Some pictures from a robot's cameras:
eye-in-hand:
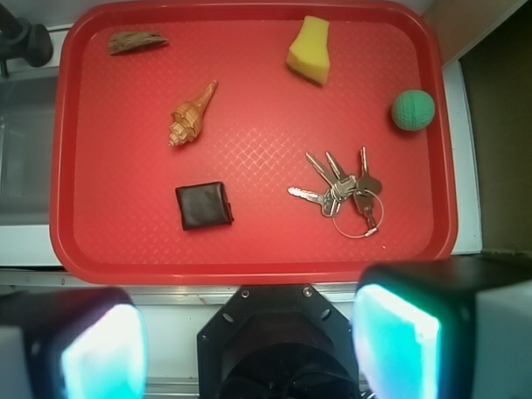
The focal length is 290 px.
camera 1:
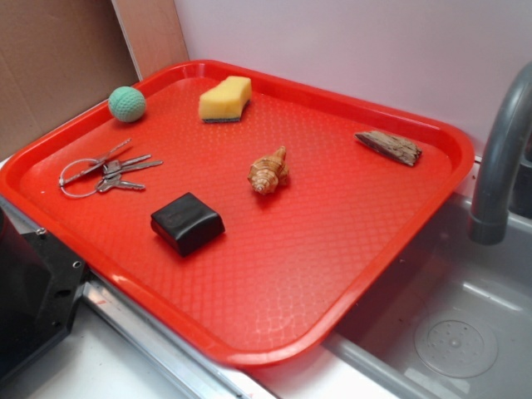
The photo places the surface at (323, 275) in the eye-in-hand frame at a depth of 10.9 inches.
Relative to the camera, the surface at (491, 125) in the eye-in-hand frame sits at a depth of 11.7 inches.
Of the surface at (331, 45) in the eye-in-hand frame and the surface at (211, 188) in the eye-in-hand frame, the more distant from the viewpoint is the surface at (331, 45) in the eye-in-hand frame.
